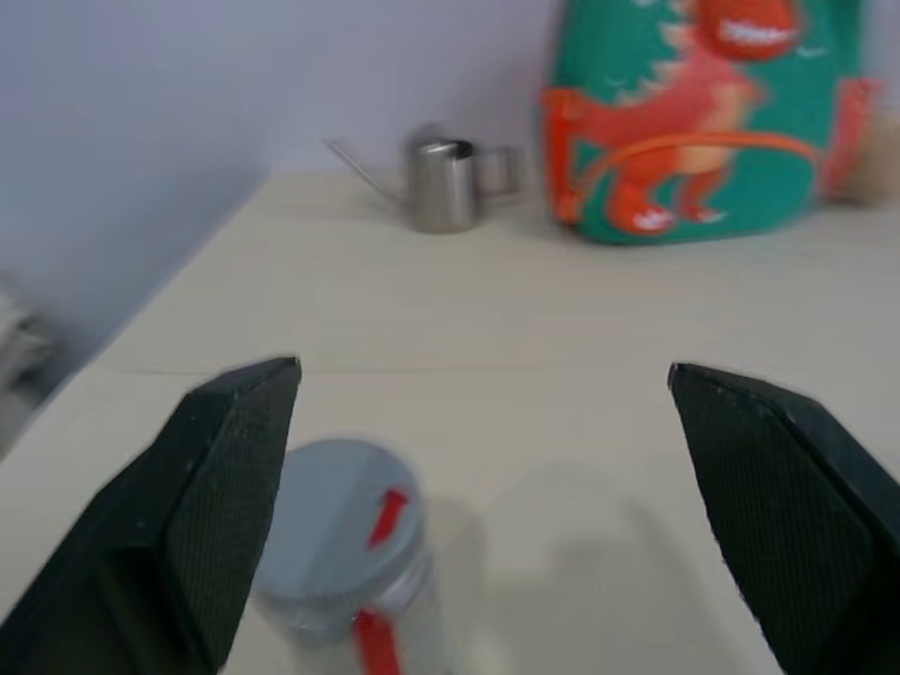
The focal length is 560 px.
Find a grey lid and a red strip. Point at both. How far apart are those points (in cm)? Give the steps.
Grey lid: pixel (324, 563), depth ≈ 12.8 cm
Red strip: pixel (373, 632), depth ≈ 13.9 cm
Offset across the image ≈ 2.4 cm
Depth offset = 13.9 - 12.8 = 1.1 cm
Distance = sqrt(offset across the image^2 + depth offset^2) = sqrt(2.4^2 + 1.1^2) = 2.6 cm
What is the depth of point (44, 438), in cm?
32.1
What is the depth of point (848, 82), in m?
0.417
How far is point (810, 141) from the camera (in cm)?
42.8
